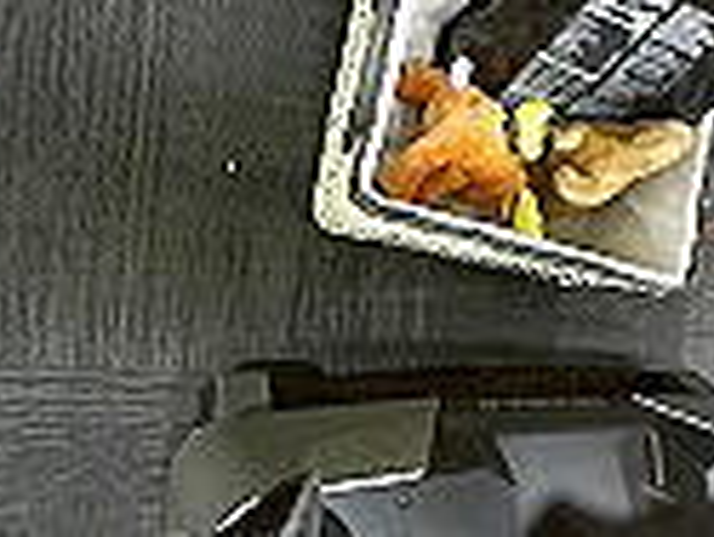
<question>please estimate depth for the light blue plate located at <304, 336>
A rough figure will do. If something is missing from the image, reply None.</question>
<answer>None</answer>
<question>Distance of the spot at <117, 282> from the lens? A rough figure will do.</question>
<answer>54 cm from the camera.</answer>
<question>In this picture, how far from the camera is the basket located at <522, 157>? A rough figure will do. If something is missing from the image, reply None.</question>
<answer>I'd say 58 cm.</answer>
